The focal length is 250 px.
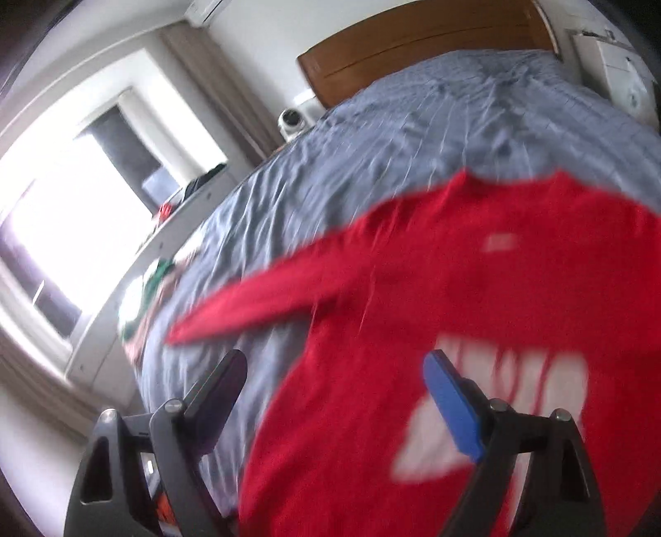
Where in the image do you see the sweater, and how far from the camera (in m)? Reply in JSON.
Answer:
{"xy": [454, 288], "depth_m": 0.174}

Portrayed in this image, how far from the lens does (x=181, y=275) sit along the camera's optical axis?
1.777 feet

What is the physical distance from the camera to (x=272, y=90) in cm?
184.3

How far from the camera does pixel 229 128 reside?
1.978 metres

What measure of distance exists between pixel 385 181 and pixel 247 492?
41.7 centimetres

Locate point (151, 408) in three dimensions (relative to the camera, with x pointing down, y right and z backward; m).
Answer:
(0.186, -0.273, -0.274)

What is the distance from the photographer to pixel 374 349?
6.97 inches

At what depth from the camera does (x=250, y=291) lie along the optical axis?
1.032ft

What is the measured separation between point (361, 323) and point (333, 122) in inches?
47.15

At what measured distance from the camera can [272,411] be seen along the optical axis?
0.582 feet

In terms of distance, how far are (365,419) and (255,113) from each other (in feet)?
8.662

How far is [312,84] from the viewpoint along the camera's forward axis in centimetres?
153.3

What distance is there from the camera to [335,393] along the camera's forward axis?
16.5 centimetres

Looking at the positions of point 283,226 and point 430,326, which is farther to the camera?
point 283,226

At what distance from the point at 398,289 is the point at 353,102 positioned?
1.467m

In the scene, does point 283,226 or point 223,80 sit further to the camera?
point 223,80

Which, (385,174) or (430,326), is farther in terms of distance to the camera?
(385,174)

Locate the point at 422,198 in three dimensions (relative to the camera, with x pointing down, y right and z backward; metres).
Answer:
(-0.099, 0.102, -0.270)
